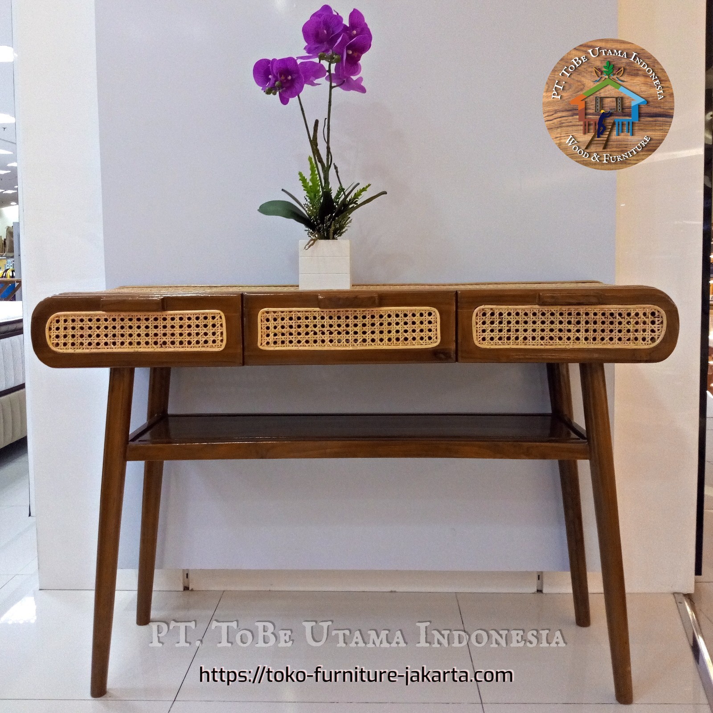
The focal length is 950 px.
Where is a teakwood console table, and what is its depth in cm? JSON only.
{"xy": [356, 342], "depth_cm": 174.5}
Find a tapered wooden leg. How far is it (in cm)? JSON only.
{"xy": [608, 523], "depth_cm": 180.4}
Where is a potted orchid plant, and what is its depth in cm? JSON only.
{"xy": [323, 170], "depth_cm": 194.8}
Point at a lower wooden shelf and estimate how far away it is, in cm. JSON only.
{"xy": [358, 435], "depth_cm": 187.7}
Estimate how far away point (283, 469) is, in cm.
219.5
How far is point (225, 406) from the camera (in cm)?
217.5
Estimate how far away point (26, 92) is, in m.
2.185
